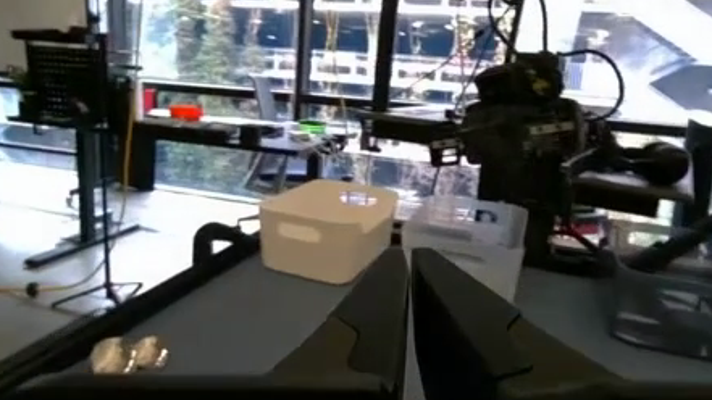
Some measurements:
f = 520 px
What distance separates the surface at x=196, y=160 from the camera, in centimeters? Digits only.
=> 378.1
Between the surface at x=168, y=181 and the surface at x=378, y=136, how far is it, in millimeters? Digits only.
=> 2896
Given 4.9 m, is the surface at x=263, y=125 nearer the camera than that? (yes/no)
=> Yes
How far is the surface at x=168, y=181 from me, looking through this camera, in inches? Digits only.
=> 152.9
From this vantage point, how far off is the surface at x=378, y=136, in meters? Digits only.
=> 1.380
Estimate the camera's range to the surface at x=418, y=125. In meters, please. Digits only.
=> 1.314
